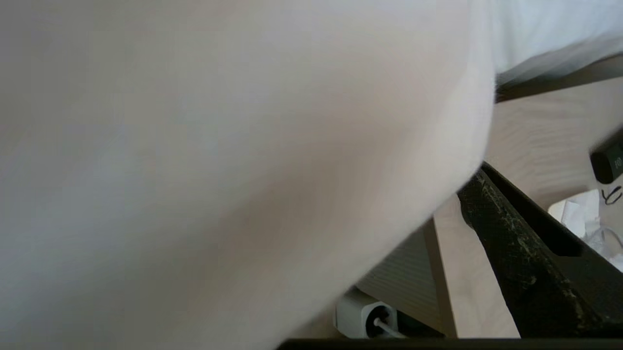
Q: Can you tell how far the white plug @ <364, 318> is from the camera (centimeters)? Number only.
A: 73.0
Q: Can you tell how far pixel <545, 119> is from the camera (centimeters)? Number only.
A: 39.6
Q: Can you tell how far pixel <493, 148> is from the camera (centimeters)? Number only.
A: 34.8
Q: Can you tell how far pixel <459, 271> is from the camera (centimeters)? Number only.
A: 32.0
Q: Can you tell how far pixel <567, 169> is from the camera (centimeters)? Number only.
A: 41.6
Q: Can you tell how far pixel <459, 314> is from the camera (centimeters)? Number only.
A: 31.8
